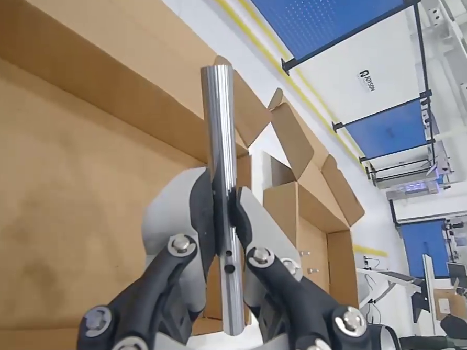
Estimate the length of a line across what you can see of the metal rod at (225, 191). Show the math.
True size ≈ 14.3 cm
Edges: (216, 64), (237, 334)
Size in pixels = sqrt((237 - 216)^2 + (334 - 64)^2) = 271 px
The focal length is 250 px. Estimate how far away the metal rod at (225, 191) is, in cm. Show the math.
Depth = focal length * true size / size in pixels = 250 * 14.3 / 271 = 13.2 cm
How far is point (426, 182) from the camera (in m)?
4.788
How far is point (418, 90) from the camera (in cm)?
288.7
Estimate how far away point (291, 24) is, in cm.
191.6
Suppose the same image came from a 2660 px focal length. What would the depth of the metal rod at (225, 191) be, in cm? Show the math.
Depth = focal length * true size / size in pixels = 2660 * 14.3 / 271 = 140.4 cm
